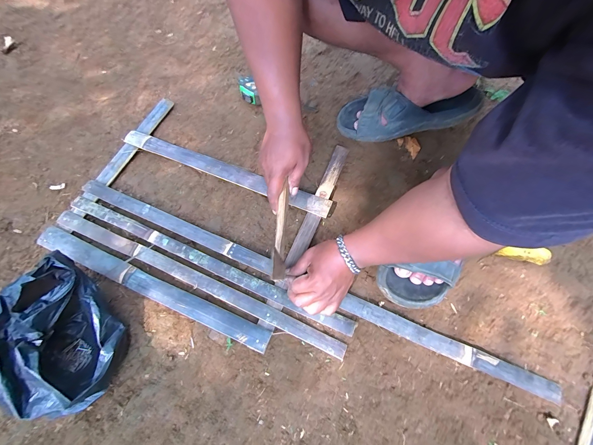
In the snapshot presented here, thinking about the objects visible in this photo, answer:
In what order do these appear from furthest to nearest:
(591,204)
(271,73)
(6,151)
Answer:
(6,151) → (271,73) → (591,204)

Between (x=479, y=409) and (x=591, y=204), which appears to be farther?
(x=479, y=409)

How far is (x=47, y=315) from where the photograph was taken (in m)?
0.38

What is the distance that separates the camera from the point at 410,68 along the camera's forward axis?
47.4 cm

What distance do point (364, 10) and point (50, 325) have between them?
1.842ft

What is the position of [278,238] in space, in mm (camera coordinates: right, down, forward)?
(-29, 25, 415)

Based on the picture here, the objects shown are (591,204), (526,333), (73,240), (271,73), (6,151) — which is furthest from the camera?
(6,151)

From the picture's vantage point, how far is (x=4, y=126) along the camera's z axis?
63.7 cm

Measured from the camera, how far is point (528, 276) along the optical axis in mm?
472

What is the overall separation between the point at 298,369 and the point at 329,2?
0.57 metres

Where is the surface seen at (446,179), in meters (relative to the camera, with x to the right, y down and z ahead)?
(0.153, -0.044, 0.266)

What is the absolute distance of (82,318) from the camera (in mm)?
440

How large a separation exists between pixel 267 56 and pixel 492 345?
1.852 feet

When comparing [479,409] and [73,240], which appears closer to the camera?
[479,409]

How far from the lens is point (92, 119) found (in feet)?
2.10

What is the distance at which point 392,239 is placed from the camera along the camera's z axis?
318 millimetres

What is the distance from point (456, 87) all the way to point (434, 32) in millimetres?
387

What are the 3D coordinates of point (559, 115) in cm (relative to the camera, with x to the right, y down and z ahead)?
(13.7, -5.6, 13.6)

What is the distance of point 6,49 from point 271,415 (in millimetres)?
1152

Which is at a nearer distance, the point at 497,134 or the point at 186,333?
the point at 497,134

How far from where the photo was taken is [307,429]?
1.301ft

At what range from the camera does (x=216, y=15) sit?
0.78m

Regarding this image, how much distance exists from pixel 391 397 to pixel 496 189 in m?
0.36
